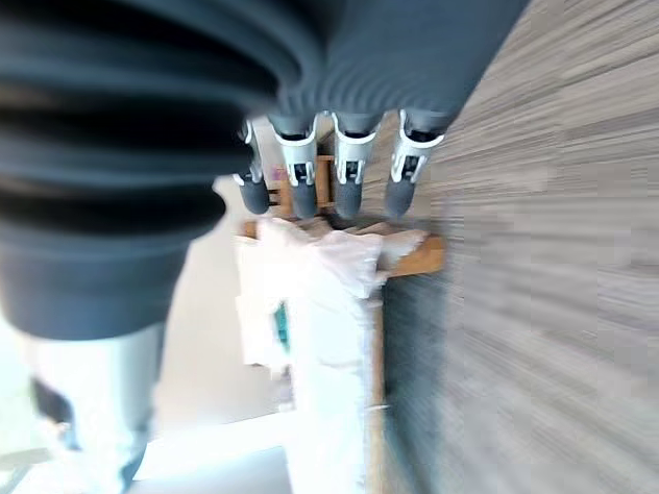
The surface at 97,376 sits 11.4cm from the camera.
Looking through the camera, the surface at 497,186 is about 96.5cm away.
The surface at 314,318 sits 104.3cm from the camera.
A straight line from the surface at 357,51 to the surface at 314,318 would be 101.4cm long.
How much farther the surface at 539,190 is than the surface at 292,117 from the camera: 75.0cm.
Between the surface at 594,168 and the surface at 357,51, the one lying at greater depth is the surface at 594,168.
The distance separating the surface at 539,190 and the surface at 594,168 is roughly 13.7cm.
